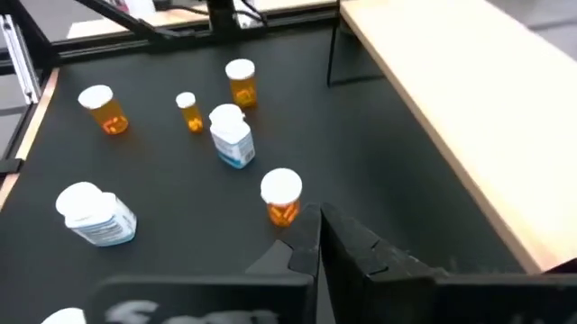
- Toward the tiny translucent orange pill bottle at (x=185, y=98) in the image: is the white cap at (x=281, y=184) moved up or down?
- up
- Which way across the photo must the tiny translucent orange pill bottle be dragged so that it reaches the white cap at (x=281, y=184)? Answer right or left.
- right
